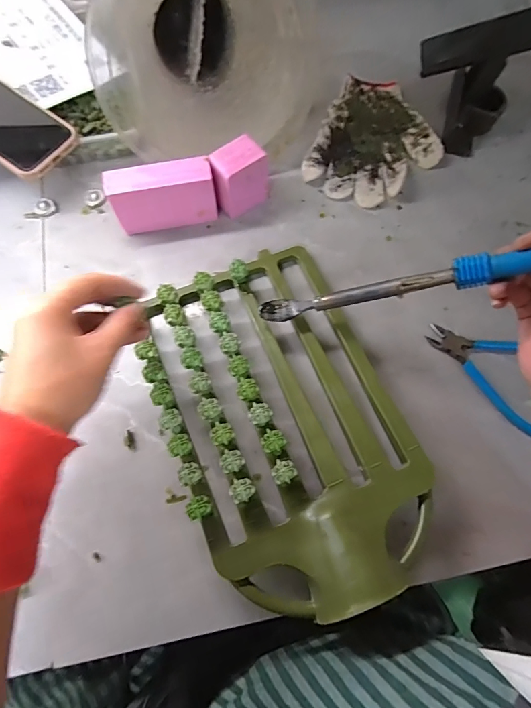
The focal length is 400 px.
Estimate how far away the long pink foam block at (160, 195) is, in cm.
43.9
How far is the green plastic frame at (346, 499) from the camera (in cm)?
36.8
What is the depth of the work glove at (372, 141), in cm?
50.3
